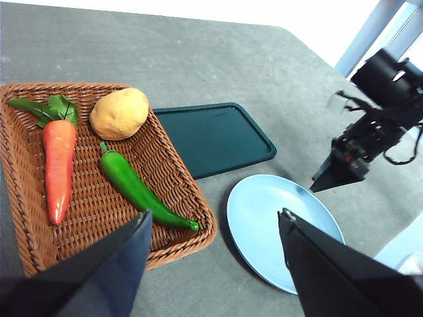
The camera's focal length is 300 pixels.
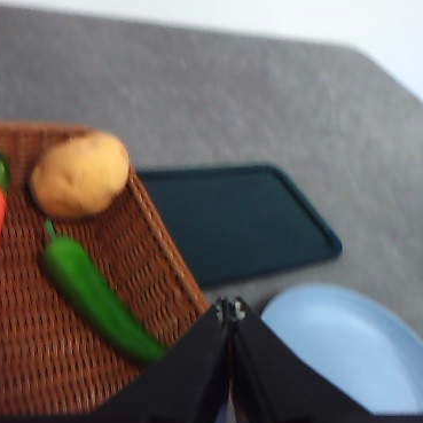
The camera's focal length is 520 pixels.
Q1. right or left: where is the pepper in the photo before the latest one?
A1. Left.

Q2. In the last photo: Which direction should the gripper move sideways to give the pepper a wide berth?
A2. Right.

